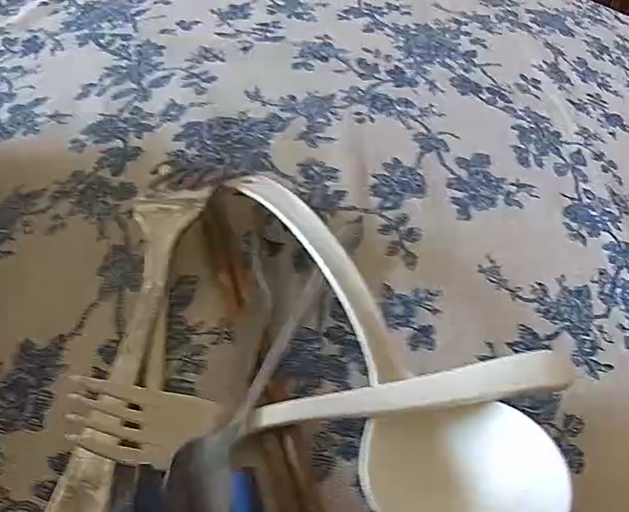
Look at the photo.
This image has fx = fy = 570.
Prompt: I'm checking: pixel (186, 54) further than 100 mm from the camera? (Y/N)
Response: Y

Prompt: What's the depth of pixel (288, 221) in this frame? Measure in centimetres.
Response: It's about 18.3 cm away.

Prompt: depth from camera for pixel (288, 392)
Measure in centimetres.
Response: Maybe 16.4 cm.

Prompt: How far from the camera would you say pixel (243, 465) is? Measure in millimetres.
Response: Somewhere near 144 mm.

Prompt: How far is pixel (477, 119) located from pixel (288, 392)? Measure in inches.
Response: Approximately 7.9 in.

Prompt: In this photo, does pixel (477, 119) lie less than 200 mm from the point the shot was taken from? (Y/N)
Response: N

